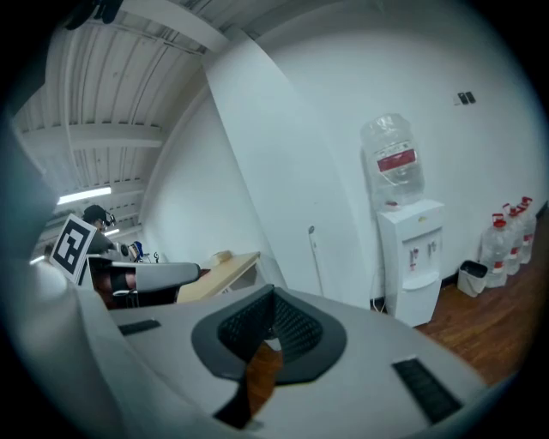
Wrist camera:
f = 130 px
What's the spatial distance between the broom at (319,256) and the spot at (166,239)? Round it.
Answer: About 10 feet apart.
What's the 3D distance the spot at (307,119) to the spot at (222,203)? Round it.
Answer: Roughly 4 feet in a straight line.
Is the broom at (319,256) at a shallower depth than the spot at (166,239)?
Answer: yes
